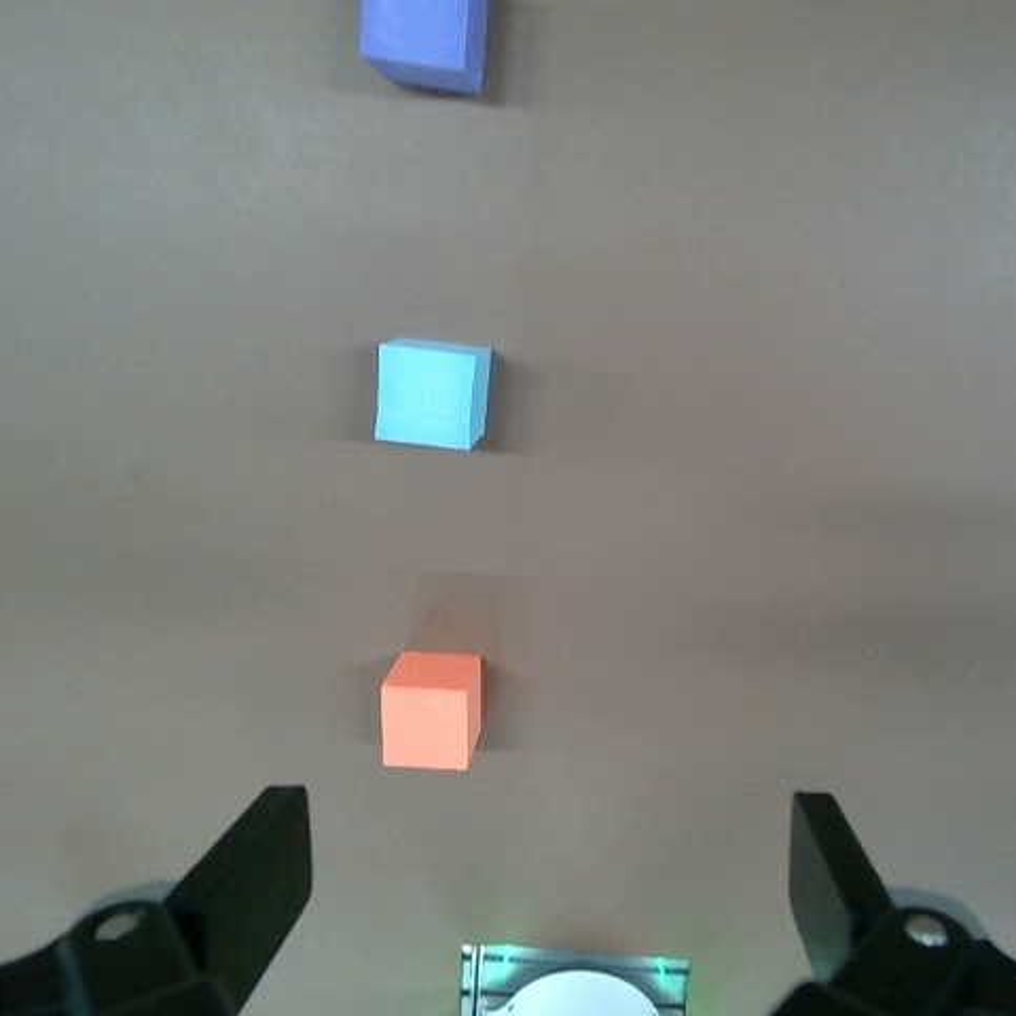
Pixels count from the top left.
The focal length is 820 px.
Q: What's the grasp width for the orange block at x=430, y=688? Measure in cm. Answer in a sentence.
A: The estimated width of the orange block at x=430, y=688 is 6.7 centimetres.
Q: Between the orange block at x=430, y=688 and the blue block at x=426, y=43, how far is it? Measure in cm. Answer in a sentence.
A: Taking depth into account, the blue block at x=426, y=43 and the orange block at x=430, y=688 are 40.2 centimetres apart.
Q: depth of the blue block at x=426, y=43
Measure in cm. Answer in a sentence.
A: The photo places the blue block at x=426, y=43 at a depth of 45.5 centimetres.
